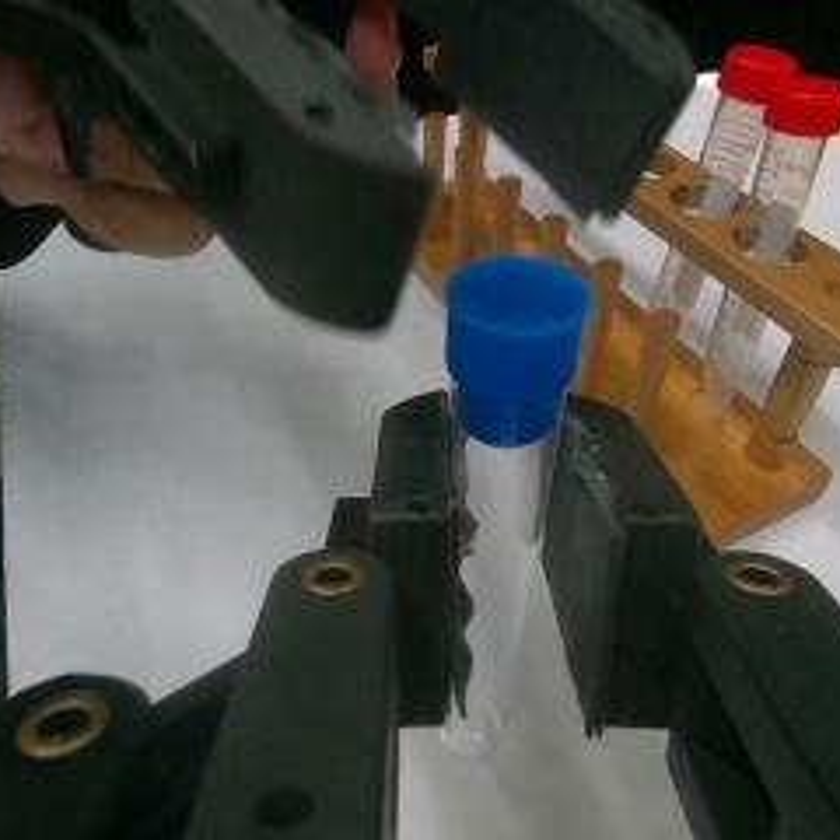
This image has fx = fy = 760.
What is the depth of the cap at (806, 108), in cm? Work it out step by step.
Actual size ≈ 1.5 cm
Edges: (806, 78), (806, 134)
Apparent size = 134 - 78 = 56 px
Distance = focal length × actual size / apparent size = 760 × 1.5 / 56 = 20.4 cm
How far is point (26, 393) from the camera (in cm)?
31.1
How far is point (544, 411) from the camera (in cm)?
7.5
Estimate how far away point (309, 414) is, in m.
0.303
